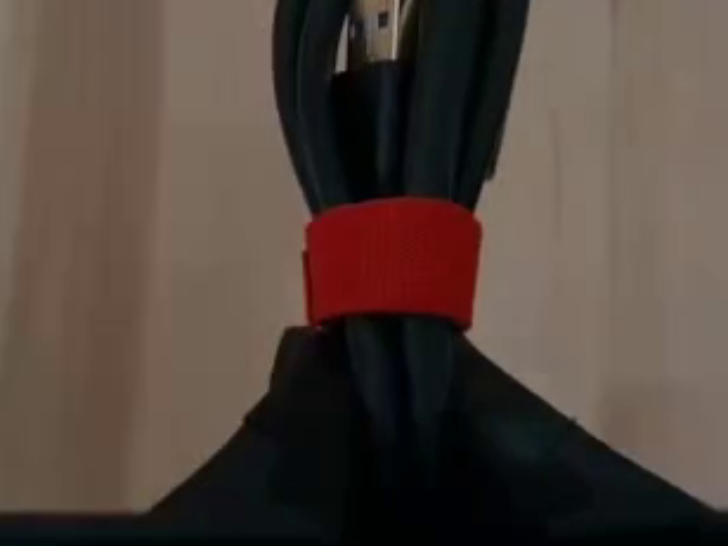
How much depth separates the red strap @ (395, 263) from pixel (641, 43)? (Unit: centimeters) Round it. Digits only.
11

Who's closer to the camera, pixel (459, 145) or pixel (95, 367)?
pixel (459, 145)

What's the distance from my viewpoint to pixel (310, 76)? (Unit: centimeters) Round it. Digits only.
10

